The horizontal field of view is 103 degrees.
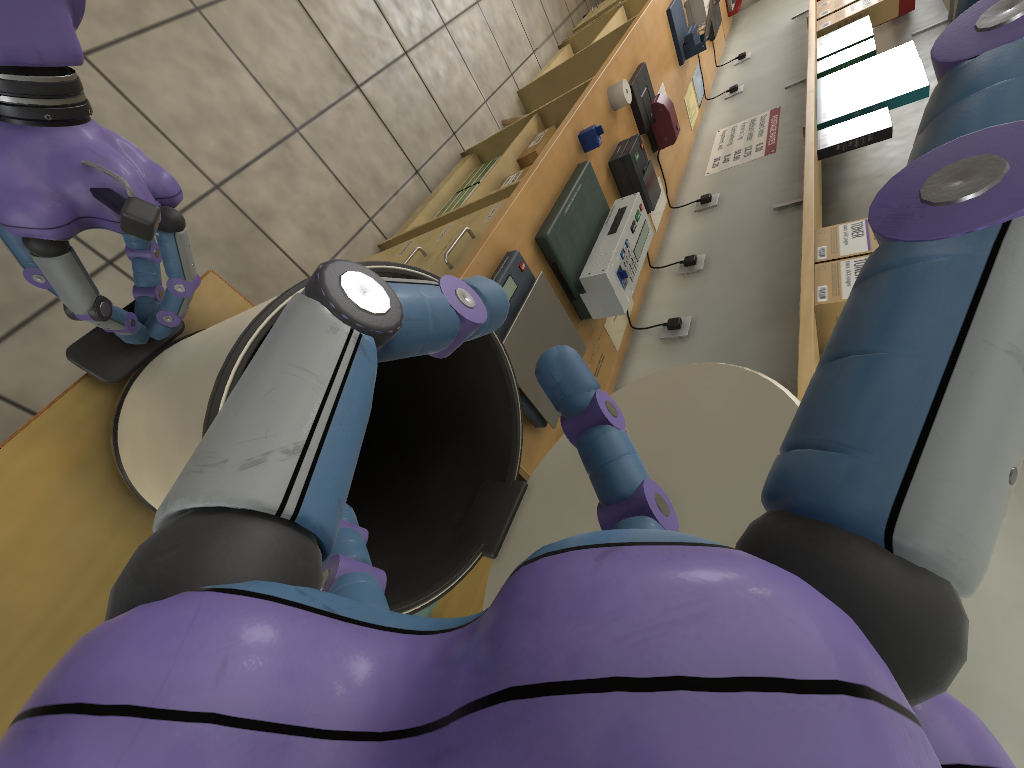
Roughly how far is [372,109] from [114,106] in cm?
78.8

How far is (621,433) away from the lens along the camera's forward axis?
0.160m

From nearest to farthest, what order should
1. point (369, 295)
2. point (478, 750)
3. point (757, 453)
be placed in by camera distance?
point (478, 750) < point (369, 295) < point (757, 453)

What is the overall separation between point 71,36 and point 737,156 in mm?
2040

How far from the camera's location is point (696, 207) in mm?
1612

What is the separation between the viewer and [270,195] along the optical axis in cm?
124.2

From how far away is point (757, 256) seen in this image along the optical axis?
127.2 centimetres

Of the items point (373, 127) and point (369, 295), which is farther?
point (373, 127)

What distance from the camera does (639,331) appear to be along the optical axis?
1.332 metres

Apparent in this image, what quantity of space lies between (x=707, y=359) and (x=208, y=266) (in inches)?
54.82

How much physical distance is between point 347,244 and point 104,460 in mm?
1176

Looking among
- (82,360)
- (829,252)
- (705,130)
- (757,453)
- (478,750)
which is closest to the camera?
(478,750)

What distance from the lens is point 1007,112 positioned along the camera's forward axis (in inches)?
2.37

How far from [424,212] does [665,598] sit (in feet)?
5.754

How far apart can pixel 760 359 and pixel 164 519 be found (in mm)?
1189

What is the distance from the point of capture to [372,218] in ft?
4.958

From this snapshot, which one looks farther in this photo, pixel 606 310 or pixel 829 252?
pixel 606 310

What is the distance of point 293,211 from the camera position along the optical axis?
4.241 feet

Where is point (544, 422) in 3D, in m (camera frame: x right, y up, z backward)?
(0.070, -0.083, -0.872)

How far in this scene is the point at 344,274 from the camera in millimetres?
91

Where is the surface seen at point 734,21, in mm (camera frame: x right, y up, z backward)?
(1610, 2623, -2939)

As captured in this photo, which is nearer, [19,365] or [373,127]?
[19,365]

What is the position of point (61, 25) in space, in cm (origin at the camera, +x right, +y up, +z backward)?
(-29.9, 23.8, -27.0)
